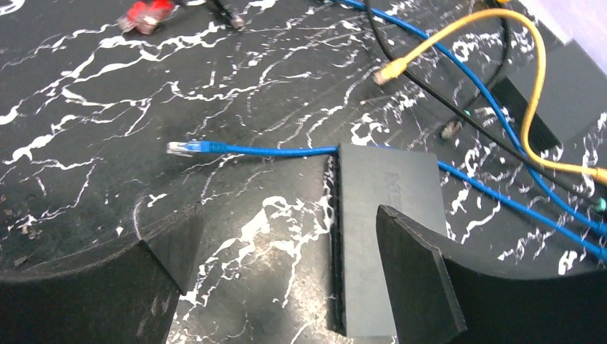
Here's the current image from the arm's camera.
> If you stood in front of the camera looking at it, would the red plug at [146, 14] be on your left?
no
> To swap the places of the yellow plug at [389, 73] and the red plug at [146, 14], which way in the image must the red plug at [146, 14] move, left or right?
right
